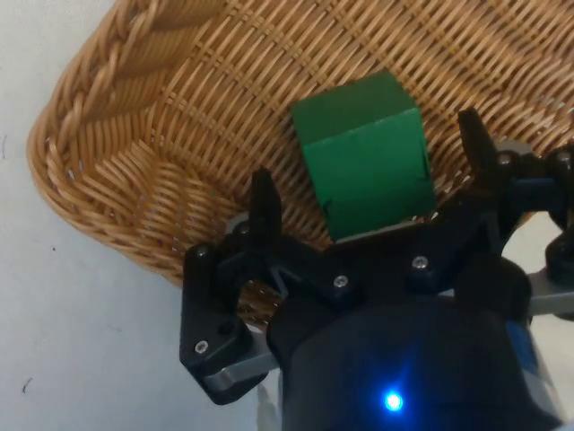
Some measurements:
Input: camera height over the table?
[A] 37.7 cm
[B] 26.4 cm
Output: B
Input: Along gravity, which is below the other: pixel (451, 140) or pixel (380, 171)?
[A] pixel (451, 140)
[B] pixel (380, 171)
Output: A
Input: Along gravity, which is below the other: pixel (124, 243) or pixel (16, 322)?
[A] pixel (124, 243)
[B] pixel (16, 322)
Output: B
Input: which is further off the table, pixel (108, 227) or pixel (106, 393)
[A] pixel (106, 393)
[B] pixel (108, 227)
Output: B
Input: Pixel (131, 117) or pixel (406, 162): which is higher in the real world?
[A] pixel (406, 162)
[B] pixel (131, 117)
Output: A
